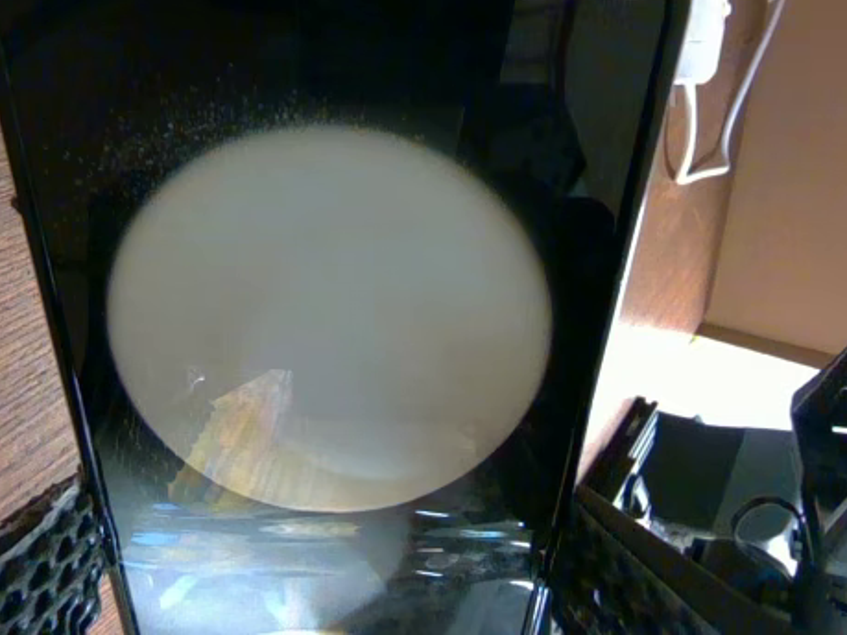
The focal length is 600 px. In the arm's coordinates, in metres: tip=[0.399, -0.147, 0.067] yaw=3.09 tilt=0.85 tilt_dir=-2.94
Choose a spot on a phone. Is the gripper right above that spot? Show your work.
Phone: at (499, 69)
Spot straight below the gripper: (332, 516)
Error right in the image ≈ 0.006 m
Error up in the image ≈ 0.066 m
Image right, in the arm's axes = (cos(yaw), sin(yaw)) = (cos(3.09), sin(3.09)) = (-0.999, 0.052)
Image up, in the arm's axes = (-sin(yaw), cos(yaw)) = (-0.052, -0.999)
Move = error right × image right + error up × image up = 0.006 × (-0.999, 0.052) + 0.066 × (-0.052, -0.999) = (-0.009, -0.066) m
Target = tip + move = (0.399, -0.147) + (-0.009, -0.066) = (0.390, -0.213) m
Length of the move = √((-0.009)² + (-0.066)²) = 0.067 m
Lined up (within 0.02 m)? 0.067 ≥ 0.02, so no
